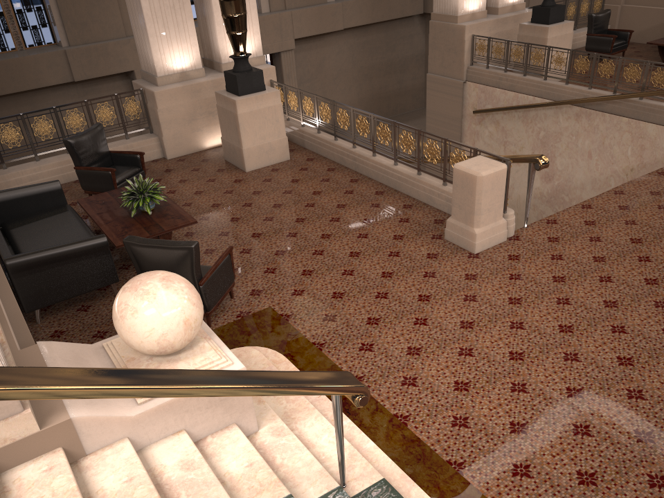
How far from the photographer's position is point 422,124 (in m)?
19.7

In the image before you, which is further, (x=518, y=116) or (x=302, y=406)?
(x=518, y=116)

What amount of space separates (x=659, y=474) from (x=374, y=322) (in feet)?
7.87

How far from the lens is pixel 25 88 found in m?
14.0

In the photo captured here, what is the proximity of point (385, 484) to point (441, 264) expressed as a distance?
2885mm

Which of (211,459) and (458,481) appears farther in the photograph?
(458,481)

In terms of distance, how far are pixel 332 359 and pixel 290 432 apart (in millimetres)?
1156

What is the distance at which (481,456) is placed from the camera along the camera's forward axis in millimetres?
3755

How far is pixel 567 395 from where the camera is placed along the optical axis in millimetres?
4195

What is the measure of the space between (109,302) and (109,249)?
54cm

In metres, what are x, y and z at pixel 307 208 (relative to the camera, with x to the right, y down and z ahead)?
(-0.30, -0.48, 7.36)

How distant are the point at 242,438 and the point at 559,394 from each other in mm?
2255

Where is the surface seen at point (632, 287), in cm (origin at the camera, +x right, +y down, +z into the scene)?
(264, 34, 533)

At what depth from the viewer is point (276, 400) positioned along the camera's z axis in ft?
13.6

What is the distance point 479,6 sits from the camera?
1196 cm

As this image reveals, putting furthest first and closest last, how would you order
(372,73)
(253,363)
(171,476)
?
(372,73) → (253,363) → (171,476)

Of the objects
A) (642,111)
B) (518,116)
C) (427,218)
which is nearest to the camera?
(427,218)

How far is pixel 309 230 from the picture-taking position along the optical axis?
6809 millimetres

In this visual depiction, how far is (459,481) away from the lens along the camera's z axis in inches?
141

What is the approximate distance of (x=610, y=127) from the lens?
967 cm

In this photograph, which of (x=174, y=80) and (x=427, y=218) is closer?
(x=427, y=218)

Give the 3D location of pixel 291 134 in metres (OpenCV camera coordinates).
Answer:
(-0.61, -1.71, 9.51)

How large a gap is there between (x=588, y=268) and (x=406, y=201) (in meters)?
2.33
